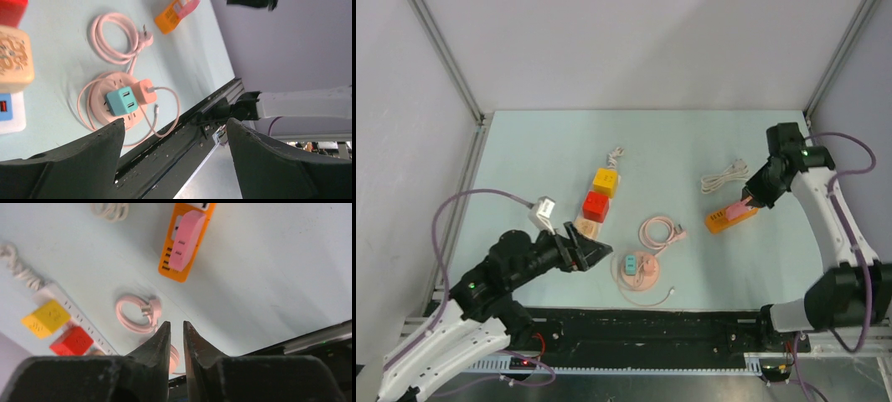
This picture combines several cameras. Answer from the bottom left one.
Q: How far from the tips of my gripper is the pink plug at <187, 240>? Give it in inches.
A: About 3.7 inches.
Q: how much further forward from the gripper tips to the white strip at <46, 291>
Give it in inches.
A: The white strip at <46, 291> is 7.6 inches ahead.
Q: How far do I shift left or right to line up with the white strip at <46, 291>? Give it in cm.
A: 29.8 centimetres to the left, more or less.
